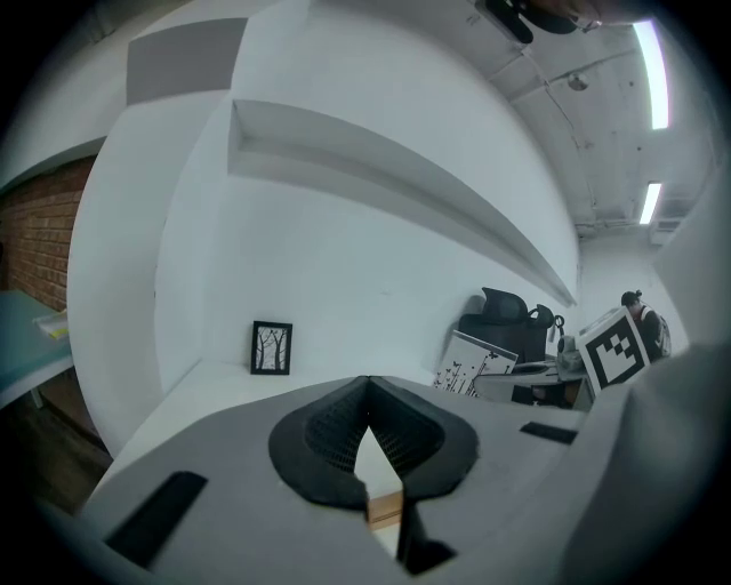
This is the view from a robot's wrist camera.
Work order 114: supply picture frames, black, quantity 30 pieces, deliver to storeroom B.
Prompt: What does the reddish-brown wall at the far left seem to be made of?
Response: Brick

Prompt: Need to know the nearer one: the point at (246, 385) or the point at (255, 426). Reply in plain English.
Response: The point at (255, 426) sits closer.

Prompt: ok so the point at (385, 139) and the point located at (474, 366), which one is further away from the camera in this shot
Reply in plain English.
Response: The more distant is the point at (385, 139).

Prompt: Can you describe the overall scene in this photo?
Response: A wide fisheye view shows a gripper with dark fingers in front of a mostly white room with a recessed ledge in the wall. A small picture with a tree design stands against the wall, and at the right there are dark chairs, a black-and-white patterned marker and a person in the background. Long lights hang from the ceiling.

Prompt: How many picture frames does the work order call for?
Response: 30 pieces

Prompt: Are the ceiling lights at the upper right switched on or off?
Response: Switched on

